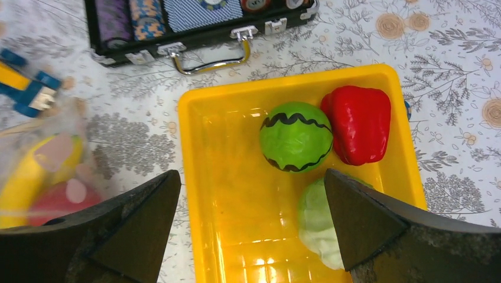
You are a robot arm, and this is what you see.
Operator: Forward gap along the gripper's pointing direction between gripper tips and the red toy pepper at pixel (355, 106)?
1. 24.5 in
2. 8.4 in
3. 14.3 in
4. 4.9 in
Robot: 4
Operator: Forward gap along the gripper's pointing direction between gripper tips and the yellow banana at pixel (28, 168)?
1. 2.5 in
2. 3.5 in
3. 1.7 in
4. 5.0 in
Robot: 2
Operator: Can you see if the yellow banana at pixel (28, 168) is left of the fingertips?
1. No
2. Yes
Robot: 2
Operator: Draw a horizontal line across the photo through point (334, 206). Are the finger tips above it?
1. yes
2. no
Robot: 1
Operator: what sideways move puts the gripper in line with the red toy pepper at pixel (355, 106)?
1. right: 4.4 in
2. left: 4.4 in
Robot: 1
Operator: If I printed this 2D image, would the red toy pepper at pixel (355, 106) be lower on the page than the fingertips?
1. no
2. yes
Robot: 1
